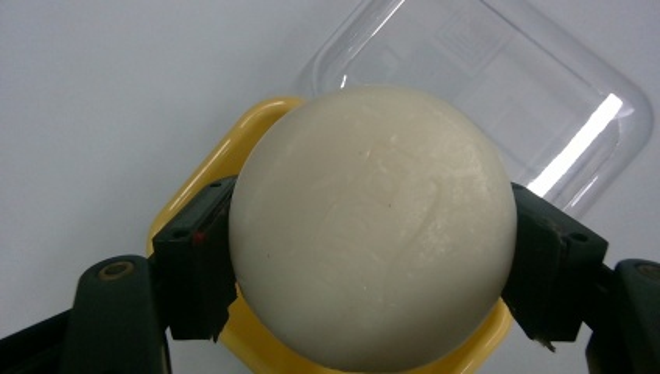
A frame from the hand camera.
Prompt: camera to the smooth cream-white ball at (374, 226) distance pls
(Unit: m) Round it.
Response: About 0.07 m

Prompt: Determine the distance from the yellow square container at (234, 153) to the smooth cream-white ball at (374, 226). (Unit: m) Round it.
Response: About 0.09 m

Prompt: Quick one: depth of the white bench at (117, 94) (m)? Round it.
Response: About 0.18 m

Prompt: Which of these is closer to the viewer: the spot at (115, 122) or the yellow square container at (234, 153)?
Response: The yellow square container at (234, 153)

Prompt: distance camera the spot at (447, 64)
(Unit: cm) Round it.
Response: About 17 cm

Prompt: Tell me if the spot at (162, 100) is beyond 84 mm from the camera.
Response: Yes

